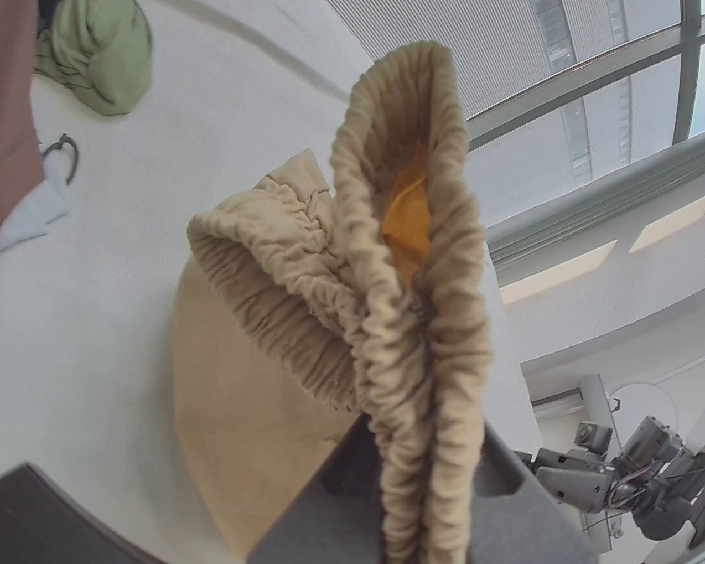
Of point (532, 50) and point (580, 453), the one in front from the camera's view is point (580, 453).
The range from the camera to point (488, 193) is 153.1 centimetres.
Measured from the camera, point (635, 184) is 121.8 centimetres away.
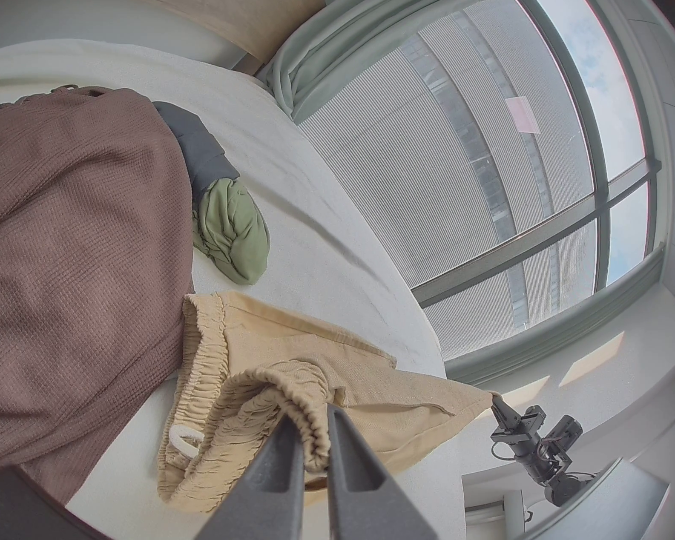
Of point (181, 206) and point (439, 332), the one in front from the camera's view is point (181, 206).
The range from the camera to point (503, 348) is 149.5 centimetres.
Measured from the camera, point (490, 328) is 154.1 centimetres away.
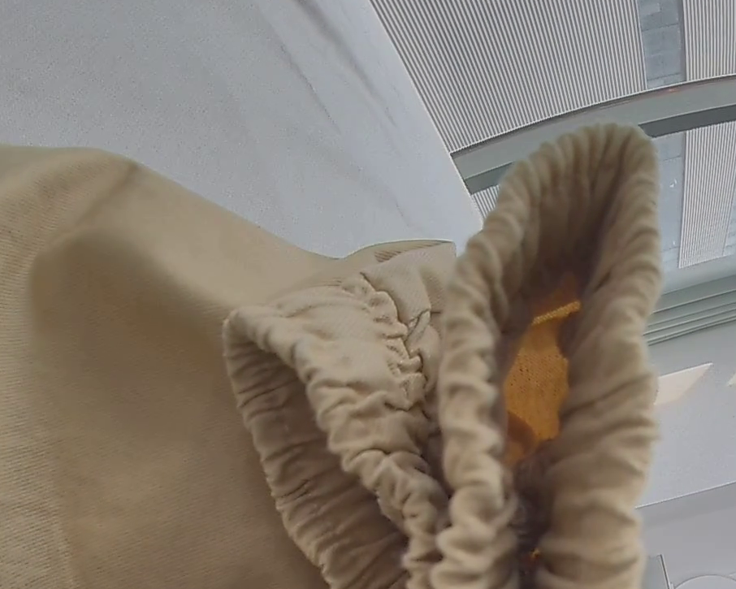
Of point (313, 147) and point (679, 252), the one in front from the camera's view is point (313, 147).
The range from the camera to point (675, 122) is 106.7 centimetres.
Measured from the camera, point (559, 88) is 118.5 centimetres away.
